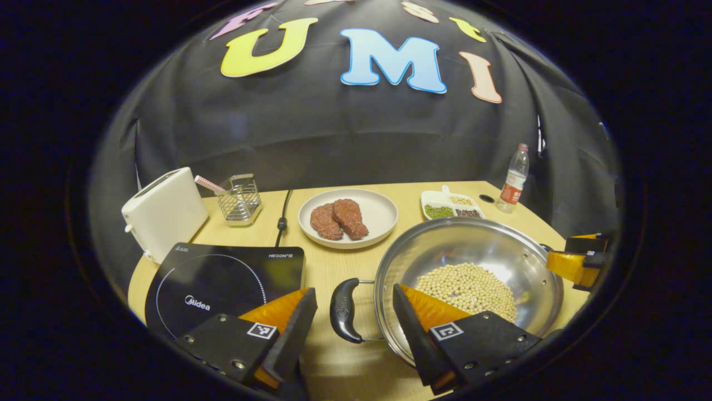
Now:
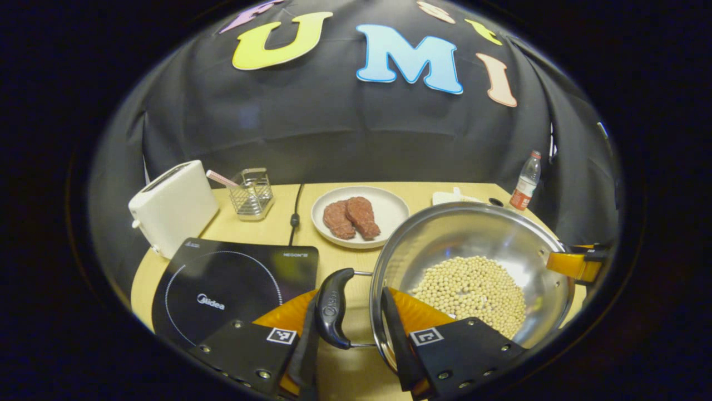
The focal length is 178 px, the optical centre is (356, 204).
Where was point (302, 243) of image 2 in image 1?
[288, 244]
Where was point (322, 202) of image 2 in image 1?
[309, 205]
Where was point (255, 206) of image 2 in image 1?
[243, 211]
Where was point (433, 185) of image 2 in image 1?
[421, 185]
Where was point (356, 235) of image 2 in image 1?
[343, 236]
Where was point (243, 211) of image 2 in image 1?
[232, 217]
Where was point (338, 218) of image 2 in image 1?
[325, 220]
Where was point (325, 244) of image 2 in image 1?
[312, 245]
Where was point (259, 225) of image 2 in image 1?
[247, 230]
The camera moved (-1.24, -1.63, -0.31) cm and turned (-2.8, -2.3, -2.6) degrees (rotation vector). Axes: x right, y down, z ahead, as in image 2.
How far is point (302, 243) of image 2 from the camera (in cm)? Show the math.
Same point in image 1: (288, 244)
Lens distortion: too large to triangulate
Depth: about 32.7 cm
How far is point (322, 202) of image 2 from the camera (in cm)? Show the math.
Same point in image 1: (309, 205)
Lens distortion: small
With the camera's turn undone = (309, 205) rotated by (2.8, 2.3, 2.6) degrees = (317, 194)
Disparity in y = 194 - 202 = -8 px, too small to triangulate
Depth: about 41.5 cm
